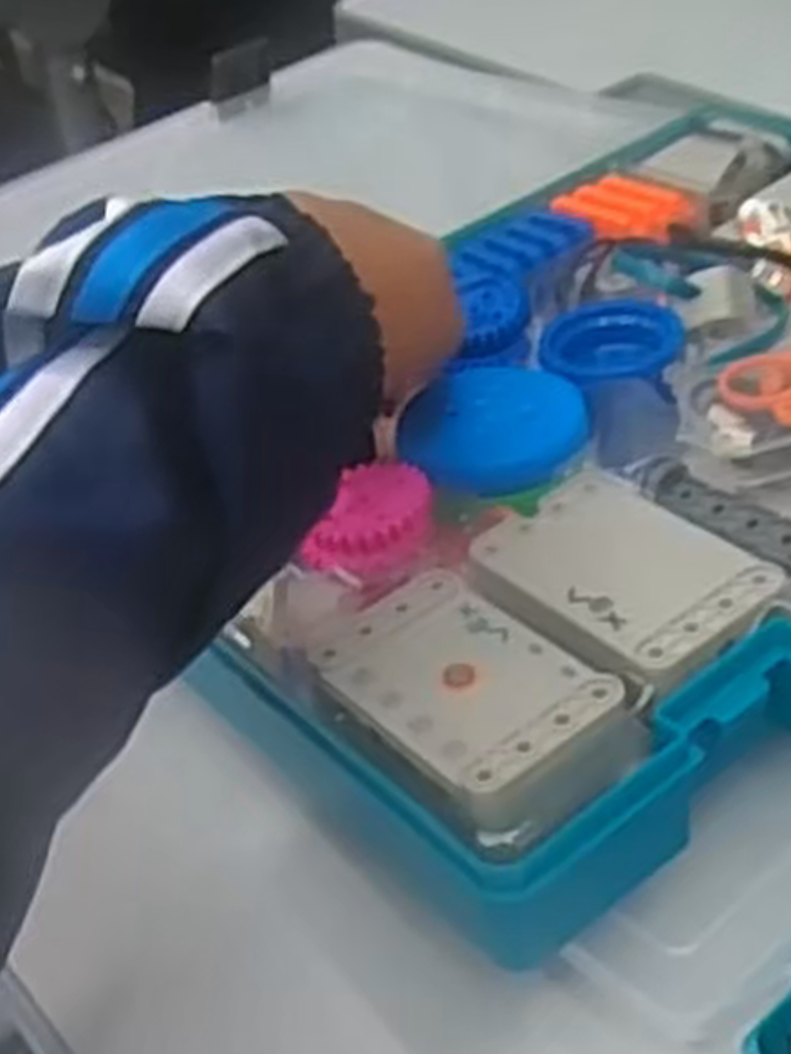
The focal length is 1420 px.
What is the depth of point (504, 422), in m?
0.448
